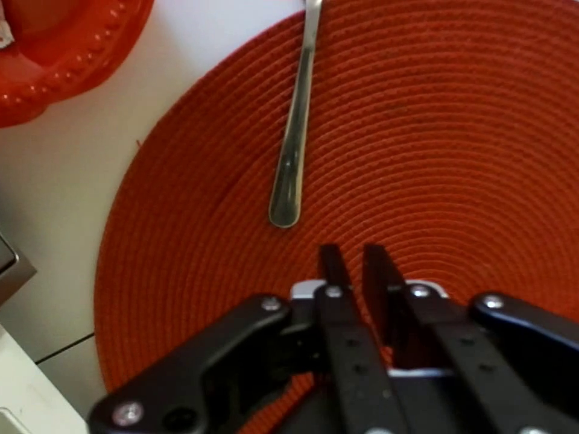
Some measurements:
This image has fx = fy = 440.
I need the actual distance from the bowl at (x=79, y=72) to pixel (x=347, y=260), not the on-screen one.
Roughly 6.1 inches
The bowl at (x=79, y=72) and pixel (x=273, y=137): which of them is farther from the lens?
Pixel (x=273, y=137)
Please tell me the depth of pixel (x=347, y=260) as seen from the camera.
Roughly 9.5 inches
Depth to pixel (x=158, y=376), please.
Roughly 3.6 inches
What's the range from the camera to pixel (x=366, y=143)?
Roughly 8.9 inches
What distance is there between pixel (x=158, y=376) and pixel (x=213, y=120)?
Roughly 5.8 inches
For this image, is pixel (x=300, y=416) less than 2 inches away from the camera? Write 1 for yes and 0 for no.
0
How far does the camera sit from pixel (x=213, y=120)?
Roughly 8.5 inches
